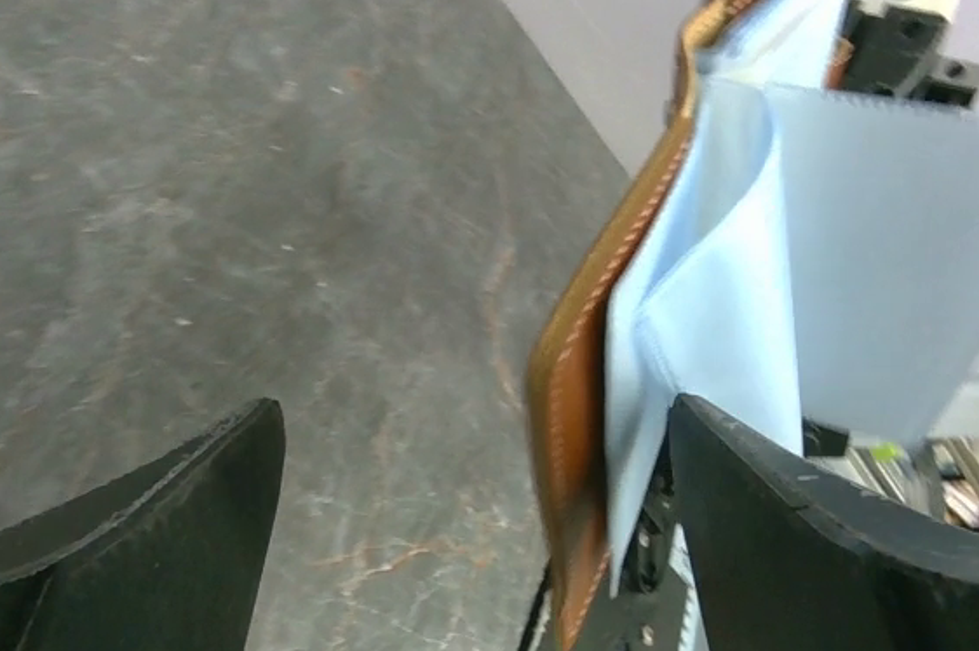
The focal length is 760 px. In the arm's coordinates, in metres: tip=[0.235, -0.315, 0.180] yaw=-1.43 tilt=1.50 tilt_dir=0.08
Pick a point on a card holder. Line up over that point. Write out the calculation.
Card holder: at (567, 361)
Where the gripper would land: (474, 412)
Offset right in the image ≈ -0.024 m (measured parallel to the ground, though from here the point appears right of the landing spot)
Offset up in the image ≈ -0.017 m (measured parallel to the ground, though from here the point appears above the landing spot)
Image right, in the arm's axes = (cos(yaw), sin(yaw)) = (cos(-1.43), sin(-1.43)) = (0.140, -0.990)
Image up, in the arm's axes = (-sin(yaw), cos(yaw)) = (0.990, 0.140)
Move = offset right × image right + offset up × image up = -0.024 × (0.140, -0.990) + (-0.017) × (0.990, 0.140) = (-0.020, 0.021) m
New position = tip + move = (0.235, -0.315) + (-0.020, 0.021) = (0.215, -0.294) m
Length of the move = √((-0.020)² + 0.021²) = 0.029 m
Lined up already (within 0.02 m)? 0.029 ≥ 0.02, so no
